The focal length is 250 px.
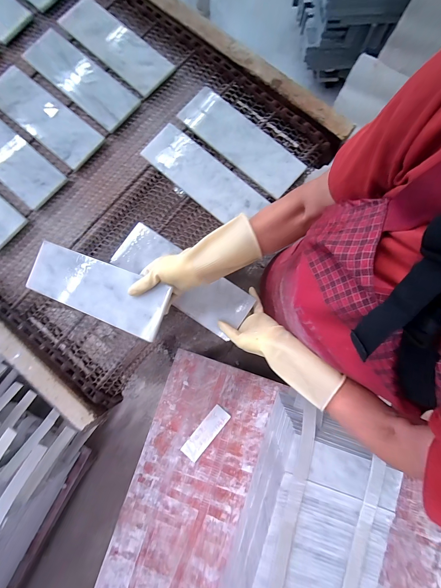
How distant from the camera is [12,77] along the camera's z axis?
0.652 metres

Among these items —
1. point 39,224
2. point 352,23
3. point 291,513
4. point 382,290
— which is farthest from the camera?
point 352,23

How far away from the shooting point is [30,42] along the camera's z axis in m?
0.680

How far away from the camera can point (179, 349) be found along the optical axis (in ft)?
3.605

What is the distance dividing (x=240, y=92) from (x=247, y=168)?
22.9 cm

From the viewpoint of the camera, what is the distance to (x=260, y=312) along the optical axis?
52.5cm

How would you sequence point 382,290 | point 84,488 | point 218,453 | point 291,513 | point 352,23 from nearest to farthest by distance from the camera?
point 382,290 → point 291,513 → point 218,453 → point 84,488 → point 352,23

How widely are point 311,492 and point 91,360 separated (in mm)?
683

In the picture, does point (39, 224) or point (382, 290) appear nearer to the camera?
point (382, 290)

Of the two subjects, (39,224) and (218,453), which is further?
(218,453)

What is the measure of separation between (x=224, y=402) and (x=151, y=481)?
16.97 inches

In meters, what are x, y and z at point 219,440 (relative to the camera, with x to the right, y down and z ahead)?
(-0.004, 0.598, 1.030)

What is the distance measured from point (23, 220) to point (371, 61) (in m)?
1.693

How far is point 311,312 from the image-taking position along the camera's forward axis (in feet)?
1.010

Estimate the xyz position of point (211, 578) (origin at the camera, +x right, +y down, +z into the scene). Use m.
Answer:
(-0.033, 1.097, 0.972)

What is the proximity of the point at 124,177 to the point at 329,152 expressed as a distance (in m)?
0.502

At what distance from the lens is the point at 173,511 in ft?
3.308

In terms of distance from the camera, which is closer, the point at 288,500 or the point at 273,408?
the point at 288,500

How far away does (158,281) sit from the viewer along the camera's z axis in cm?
43.2

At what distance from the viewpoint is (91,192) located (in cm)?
59.7

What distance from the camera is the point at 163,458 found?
1.039 meters

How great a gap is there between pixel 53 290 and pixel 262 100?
665mm

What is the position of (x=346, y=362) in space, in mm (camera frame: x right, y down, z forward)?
(153, 83, 305)
